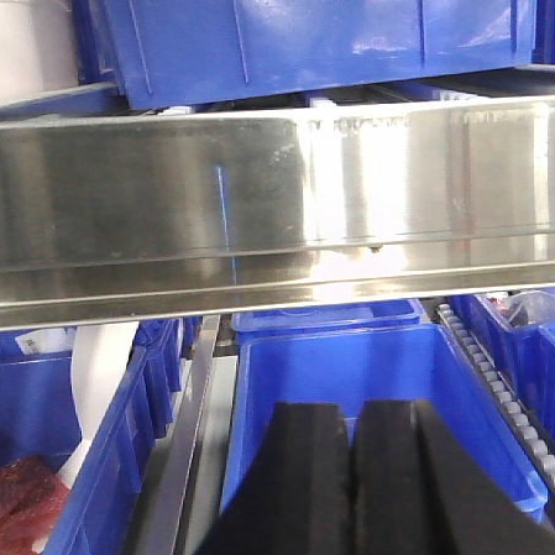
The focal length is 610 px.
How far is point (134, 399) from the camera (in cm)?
90.5
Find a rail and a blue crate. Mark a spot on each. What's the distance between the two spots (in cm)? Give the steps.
Rail: pixel (345, 199), depth: about 29.6 cm
Blue crate: pixel (355, 383), depth: about 97.2 cm
Difference across the image: about 21.0 cm
Depth difference = 97.2 - 29.6 = 67.6 cm
Straight-line distance = sqrt(difference across the image^2 + depth difference^2) = sqrt(21.0^2 + 67.6^2) = 70.8 cm
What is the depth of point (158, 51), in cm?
61.3
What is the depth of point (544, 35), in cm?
88.0
